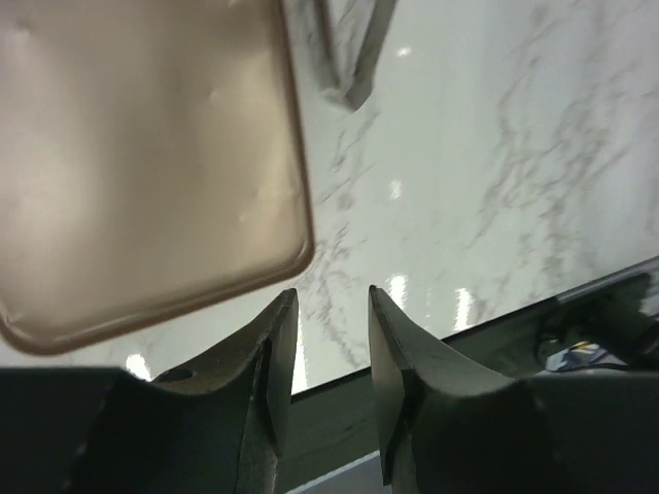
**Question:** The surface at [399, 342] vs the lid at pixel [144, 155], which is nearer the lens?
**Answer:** Going with the surface at [399, 342].

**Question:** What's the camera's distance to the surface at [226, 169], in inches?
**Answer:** Somewhere near 9.5 inches.

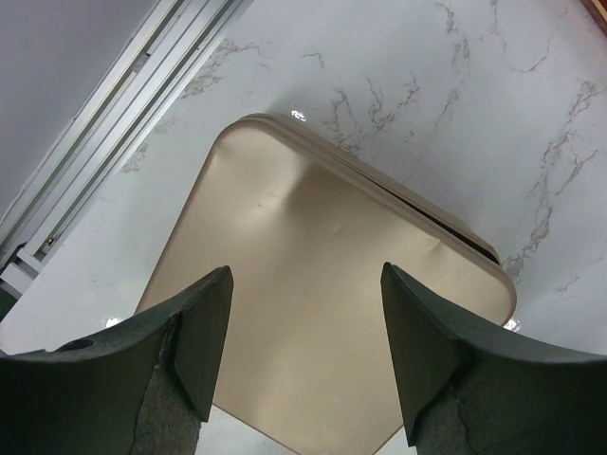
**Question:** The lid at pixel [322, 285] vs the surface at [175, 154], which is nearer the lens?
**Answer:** Going with the lid at pixel [322, 285].

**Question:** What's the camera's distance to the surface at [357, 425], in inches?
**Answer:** Somewhere near 9.6 inches.

